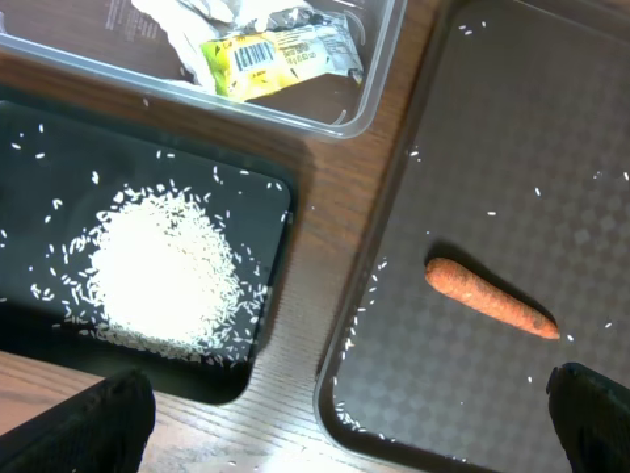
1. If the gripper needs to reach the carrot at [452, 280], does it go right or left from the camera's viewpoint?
right
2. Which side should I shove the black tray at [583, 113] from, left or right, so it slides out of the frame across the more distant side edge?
right
